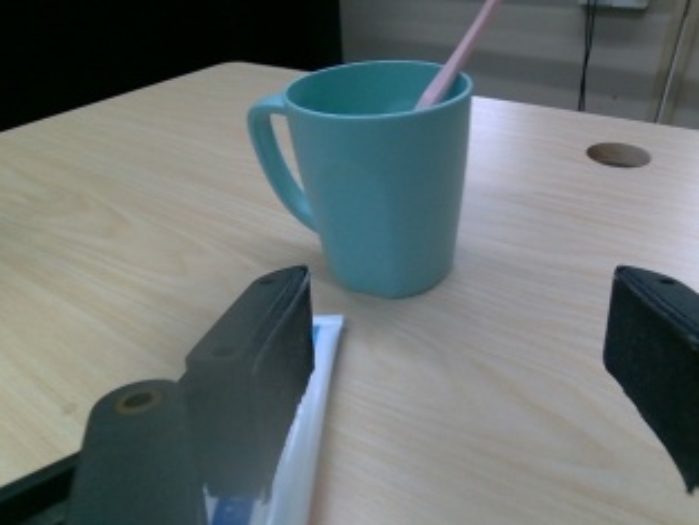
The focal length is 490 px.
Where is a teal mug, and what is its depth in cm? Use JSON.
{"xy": [376, 193], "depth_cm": 21.2}
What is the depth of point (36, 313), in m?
0.257
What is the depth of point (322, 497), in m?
0.171
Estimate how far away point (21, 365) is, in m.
0.228
